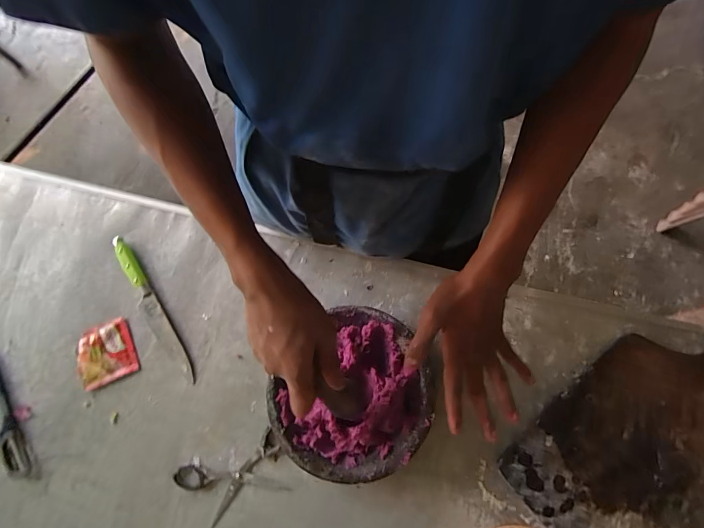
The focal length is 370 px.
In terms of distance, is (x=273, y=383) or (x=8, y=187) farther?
(x=8, y=187)

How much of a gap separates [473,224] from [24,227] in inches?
26.42

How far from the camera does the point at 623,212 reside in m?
1.274

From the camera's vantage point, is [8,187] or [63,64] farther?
[63,64]

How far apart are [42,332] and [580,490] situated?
74.0cm

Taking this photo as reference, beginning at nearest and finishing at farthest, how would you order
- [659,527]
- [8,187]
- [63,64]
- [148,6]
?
[148,6] < [659,527] < [8,187] < [63,64]

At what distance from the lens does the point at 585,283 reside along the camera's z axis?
48.23 inches

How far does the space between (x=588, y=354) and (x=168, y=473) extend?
0.572 metres

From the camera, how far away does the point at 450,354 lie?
397mm

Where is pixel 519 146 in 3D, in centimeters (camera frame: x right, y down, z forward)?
(16.2, -11.4, 36.2)

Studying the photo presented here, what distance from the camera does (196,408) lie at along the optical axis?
0.512 meters

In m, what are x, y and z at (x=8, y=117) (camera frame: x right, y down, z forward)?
(-1.369, -0.582, 1.487)

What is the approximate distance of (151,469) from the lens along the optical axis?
1.608 feet

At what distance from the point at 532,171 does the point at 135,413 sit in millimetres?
572

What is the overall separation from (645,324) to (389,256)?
348 millimetres

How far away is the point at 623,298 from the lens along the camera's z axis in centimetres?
121.6

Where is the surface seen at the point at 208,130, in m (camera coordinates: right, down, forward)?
(-0.130, -0.122, 0.340)

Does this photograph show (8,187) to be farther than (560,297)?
Yes

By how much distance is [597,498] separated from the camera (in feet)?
1.437

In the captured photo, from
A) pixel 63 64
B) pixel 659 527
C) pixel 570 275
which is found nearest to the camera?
pixel 659 527

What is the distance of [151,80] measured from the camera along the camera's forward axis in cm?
29.5

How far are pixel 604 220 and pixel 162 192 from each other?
158.3 centimetres

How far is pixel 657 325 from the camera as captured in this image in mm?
493
